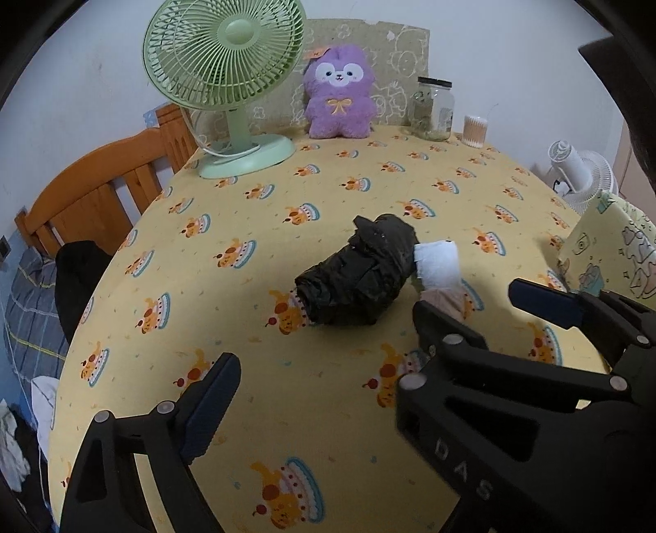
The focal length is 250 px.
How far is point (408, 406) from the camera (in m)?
0.061
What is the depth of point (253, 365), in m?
0.140
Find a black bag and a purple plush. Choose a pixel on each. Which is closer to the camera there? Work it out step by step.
Black bag: pixel (349, 289), depth ≈ 14.1 cm
Purple plush: pixel (338, 82), depth ≈ 35.2 cm
Depths: 14.1 < 35.2
Closer: black bag
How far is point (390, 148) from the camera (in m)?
0.378
